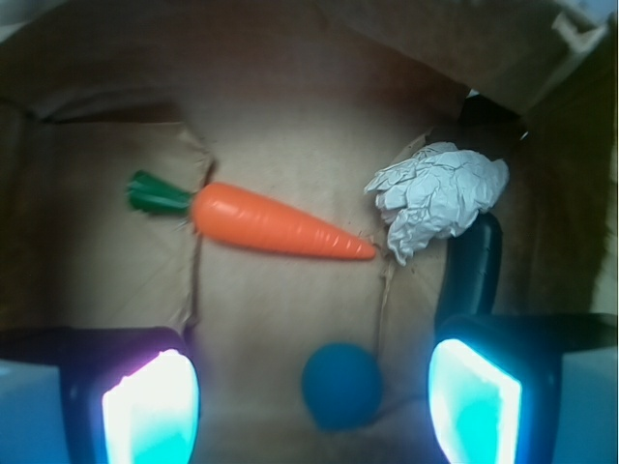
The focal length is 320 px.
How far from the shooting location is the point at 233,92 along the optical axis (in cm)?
16.6

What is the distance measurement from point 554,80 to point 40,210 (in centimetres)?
23.2

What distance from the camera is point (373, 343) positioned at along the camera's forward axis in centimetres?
17.0

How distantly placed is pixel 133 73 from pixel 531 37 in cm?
16.2

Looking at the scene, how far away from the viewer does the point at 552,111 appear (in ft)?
0.33

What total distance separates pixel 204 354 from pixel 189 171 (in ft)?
0.32

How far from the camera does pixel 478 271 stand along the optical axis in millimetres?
156

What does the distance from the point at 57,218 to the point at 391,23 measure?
18.5 cm

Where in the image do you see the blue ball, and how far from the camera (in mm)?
(340, 384), 144 mm

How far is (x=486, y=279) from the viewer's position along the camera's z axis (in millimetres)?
156

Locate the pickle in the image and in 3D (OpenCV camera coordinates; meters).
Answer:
(470, 266), at (0.089, 0.015, 0.158)

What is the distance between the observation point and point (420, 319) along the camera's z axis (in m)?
0.17

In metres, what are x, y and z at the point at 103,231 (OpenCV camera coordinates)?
(-0.102, -0.003, 0.167)

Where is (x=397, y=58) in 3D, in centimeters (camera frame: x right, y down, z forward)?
(5.0, -8.6, 14.9)

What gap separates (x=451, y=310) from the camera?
16.2cm

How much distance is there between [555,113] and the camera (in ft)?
0.33

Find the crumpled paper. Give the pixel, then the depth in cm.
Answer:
(435, 193), 12.7 cm
